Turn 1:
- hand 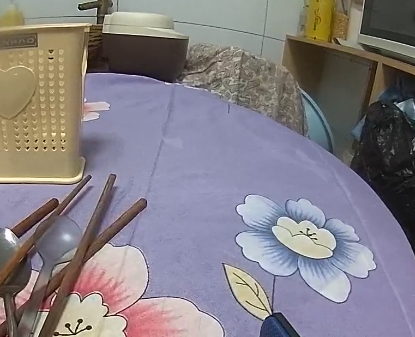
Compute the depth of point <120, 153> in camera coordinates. I'd say 38.9 centimeters.
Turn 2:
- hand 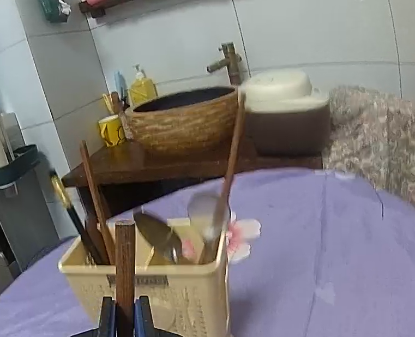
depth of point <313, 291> The camera is 39.0 centimeters from point <313, 291>.
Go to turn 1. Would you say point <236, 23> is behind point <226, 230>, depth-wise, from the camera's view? yes
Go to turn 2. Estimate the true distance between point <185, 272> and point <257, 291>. About 20.8 centimeters, straight-line.
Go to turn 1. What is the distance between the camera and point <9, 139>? I'd say 27.3 centimeters.
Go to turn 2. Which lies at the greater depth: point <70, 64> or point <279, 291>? Point <70, 64> is further away.
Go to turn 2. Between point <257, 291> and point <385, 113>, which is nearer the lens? Closer: point <257, 291>
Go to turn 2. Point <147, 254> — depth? Point <147, 254> sits about 31.7 centimeters away.
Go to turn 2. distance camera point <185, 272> It's 23.7 centimeters away.
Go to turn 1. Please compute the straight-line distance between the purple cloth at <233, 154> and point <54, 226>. Roughly 26.8 centimeters.
